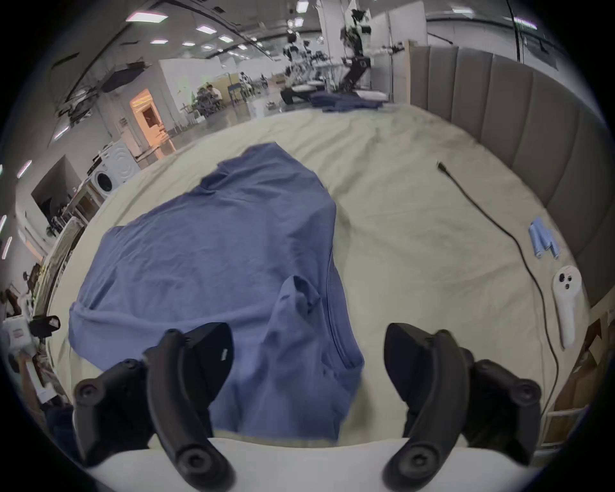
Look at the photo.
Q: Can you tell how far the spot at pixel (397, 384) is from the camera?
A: It's about 8.2 cm away.
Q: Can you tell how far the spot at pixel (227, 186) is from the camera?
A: It's about 31.1 cm away.
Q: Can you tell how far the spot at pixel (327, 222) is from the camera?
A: It's about 21.3 cm away.
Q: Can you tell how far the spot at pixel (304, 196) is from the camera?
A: It's about 25.4 cm away.
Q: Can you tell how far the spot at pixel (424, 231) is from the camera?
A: It's about 20.0 cm away.
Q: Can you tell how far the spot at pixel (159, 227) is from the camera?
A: It's about 28.7 cm away.
